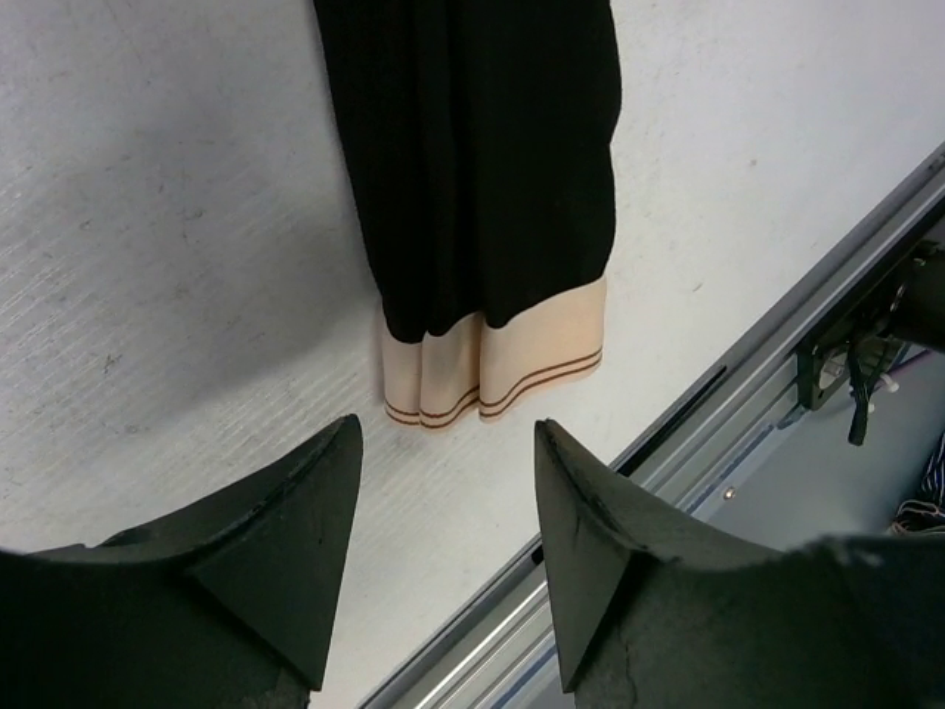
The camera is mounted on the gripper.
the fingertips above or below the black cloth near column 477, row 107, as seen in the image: below
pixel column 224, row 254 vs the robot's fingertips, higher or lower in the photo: higher
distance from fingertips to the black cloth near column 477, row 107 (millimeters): 82
